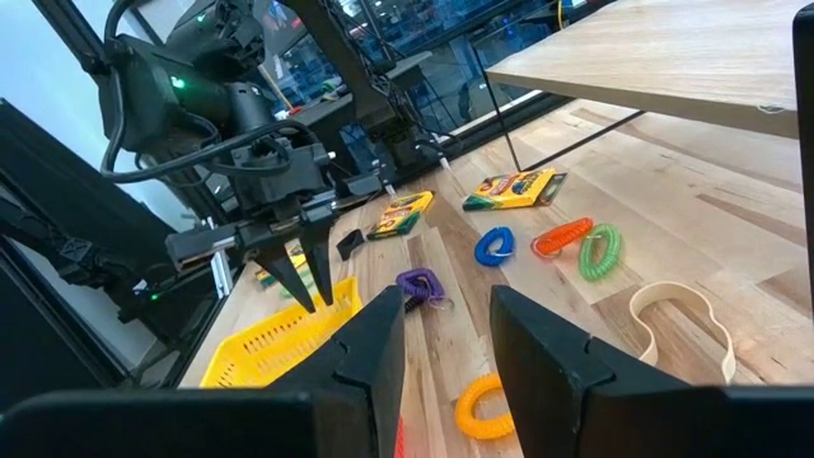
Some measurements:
Numbering them 1 and 2 from the left in this photo, which gets number 1, the purple coil at (420, 284) or the orange coil at (572, 230)?
the purple coil
If the purple coil at (420, 284) tows the orange coil at (572, 230) behind it, which way is the pair heading in the image, left or right?
left
If the yellow basket at (270, 347) were pushed directly toward the centre of the photo, which way would it move in the image, right or left?
right
Nudging the green coil at (598, 269) sideways with fingers on its right side in the camera's view: toward the gripper or away from the gripper?
toward the gripper
